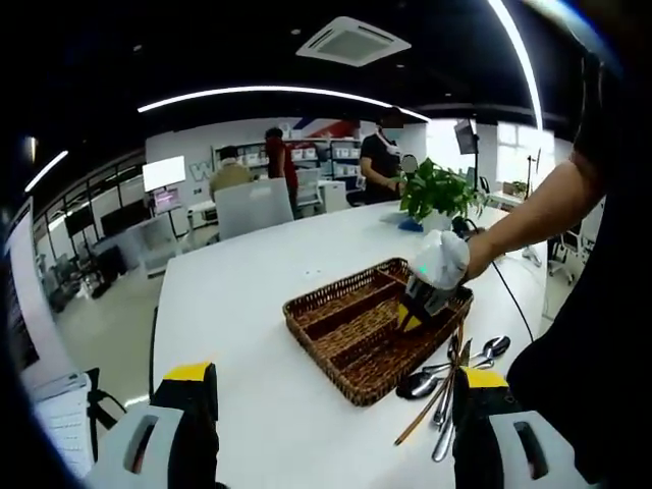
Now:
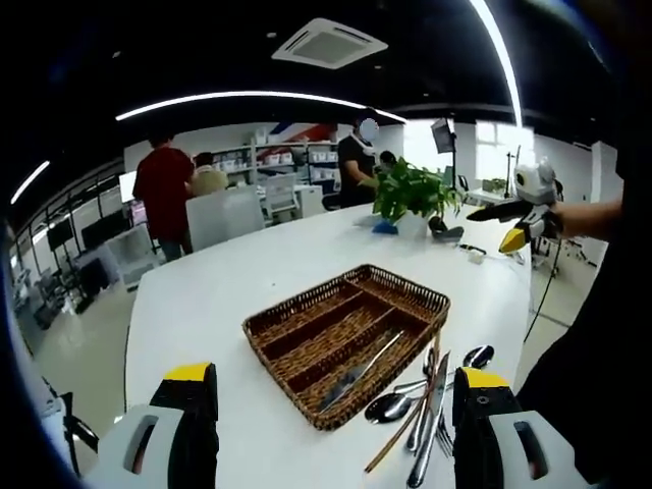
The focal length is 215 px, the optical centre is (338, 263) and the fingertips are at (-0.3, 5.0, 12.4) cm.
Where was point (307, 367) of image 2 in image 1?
[345, 348]
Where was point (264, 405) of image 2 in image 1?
[303, 382]
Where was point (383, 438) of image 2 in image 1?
[413, 413]
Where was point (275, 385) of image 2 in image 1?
[314, 364]
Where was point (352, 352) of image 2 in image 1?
[386, 336]
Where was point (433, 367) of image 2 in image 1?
[456, 352]
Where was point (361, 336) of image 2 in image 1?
[393, 322]
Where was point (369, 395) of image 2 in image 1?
[402, 374]
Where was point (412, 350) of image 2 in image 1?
[439, 336]
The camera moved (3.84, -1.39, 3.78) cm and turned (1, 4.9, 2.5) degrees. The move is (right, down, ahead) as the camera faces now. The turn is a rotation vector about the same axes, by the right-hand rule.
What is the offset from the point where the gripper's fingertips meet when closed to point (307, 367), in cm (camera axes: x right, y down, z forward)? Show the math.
Match in image 1: (345, 348)
Lens distortion: too large to triangulate
Depth by eye ≈ 28.3 cm
Right of the camera ≈ -4.6 cm
Down from the camera ≈ 14.9 cm
Offset = (right, down, depth) - fingertips = (-4.6, 14.9, 28.3) - (-0.3, 5.0, 12.4) = (-4.3, 9.9, 15.9) cm
Would the fingertips close on that exact spot? no
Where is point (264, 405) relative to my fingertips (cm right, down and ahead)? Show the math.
Match in image 1: (303, 382)
Lens distortion: too large to triangulate
Depth by eye ≈ 25.9 cm
Right of the camera ≈ -11.2 cm
Down from the camera ≈ 21.4 cm
Offset = (right, down, depth) - fingertips = (-11.2, 21.4, 25.9) - (-0.3, 5.0, 12.4) = (-10.9, 16.4, 13.5) cm
Would the fingertips close on that exact spot? no
